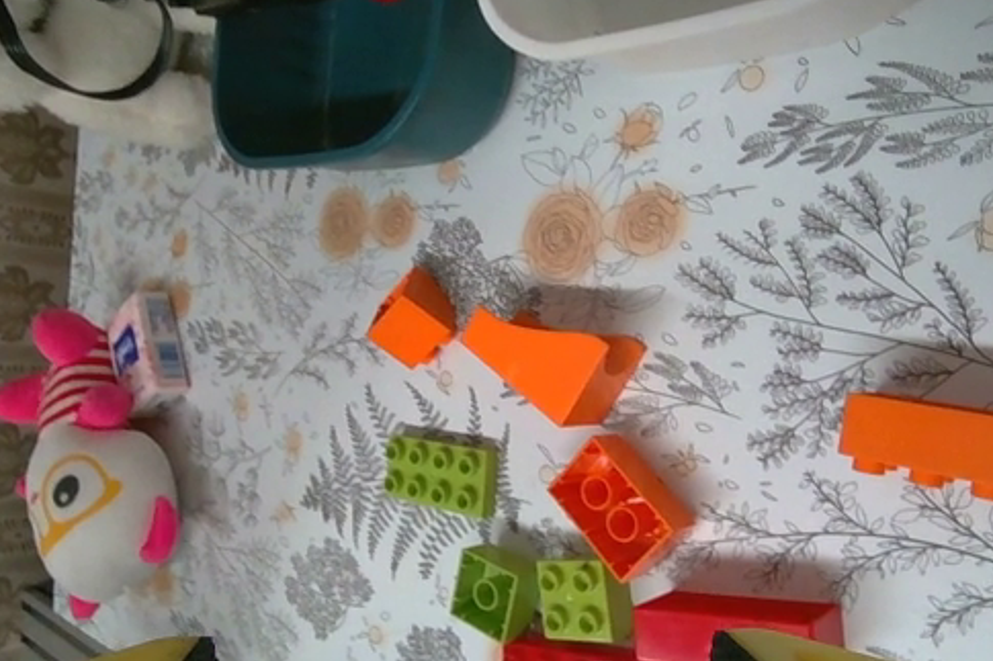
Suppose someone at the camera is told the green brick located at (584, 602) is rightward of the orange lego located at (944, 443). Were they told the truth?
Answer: no
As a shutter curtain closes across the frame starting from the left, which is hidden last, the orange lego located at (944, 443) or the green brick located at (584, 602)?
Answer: the orange lego
